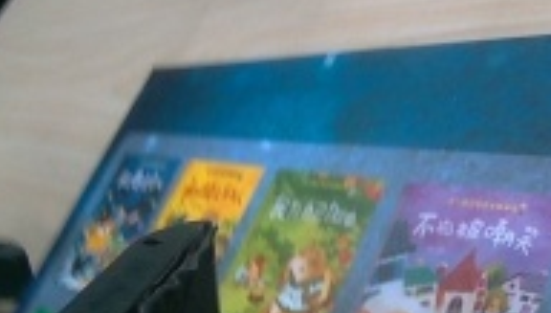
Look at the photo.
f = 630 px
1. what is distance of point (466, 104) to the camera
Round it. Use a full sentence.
Seen from the camera, point (466, 104) lies at a depth of 15cm.
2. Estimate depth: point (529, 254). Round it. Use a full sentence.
In this image, the depth of point (529, 254) is roughly 12cm.
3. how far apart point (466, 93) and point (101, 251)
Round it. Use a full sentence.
The straight-line distance between point (466, 93) and point (101, 251) is 14cm.
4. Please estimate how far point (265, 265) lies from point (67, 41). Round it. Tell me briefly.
Straight-line distance, point (265, 265) to point (67, 41): 27cm.
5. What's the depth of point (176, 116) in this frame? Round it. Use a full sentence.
From the viewpoint of this photo, point (176, 116) is 24cm away.
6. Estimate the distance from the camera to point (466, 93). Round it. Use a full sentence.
From where the picture was taken, point (466, 93) is about 15cm away.
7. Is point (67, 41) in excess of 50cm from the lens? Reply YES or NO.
NO
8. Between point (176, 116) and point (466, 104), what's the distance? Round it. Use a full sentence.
The Euclidean distance from point (176, 116) to point (466, 104) measures 12cm.
